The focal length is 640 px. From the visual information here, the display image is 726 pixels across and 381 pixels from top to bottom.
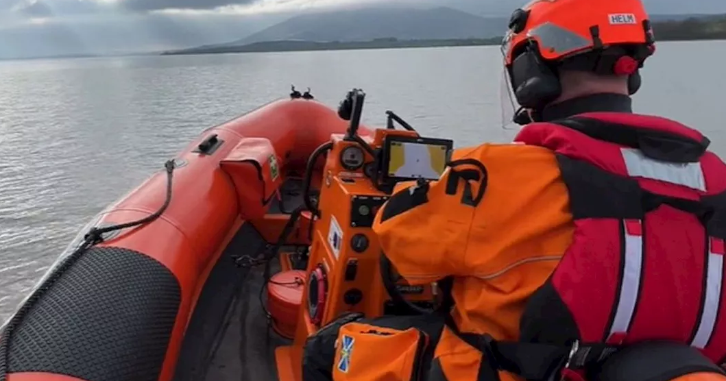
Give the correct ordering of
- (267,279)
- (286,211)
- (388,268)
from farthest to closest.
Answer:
(286,211), (267,279), (388,268)

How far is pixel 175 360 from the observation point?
2.08 metres

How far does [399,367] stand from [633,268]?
52 cm

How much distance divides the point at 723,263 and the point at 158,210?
203 cm

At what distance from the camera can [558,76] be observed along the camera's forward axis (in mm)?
1295

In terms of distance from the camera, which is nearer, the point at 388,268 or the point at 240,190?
the point at 388,268

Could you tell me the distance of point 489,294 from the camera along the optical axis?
3.67ft

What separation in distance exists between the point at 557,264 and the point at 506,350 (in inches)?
6.7

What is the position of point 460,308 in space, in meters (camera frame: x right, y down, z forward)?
(0.18, 0.22, 1.21)

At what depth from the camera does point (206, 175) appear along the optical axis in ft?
9.85

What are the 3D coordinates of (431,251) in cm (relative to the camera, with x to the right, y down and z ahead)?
(12, 11, 115)

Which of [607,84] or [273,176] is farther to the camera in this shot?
[273,176]

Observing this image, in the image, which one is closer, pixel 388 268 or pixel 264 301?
pixel 388 268

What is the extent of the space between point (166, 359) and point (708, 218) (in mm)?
1525

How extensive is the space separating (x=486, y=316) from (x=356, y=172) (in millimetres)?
1132

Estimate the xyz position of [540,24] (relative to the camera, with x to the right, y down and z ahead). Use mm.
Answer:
(354, -332, 1298)

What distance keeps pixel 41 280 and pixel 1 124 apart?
534 inches

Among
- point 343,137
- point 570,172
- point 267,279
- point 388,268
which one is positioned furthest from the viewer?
point 267,279

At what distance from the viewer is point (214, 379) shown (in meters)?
2.53

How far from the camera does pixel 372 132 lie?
13.4 feet

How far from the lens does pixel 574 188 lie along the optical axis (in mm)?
1050

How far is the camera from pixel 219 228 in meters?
2.86

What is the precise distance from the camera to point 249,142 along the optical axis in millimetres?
3539
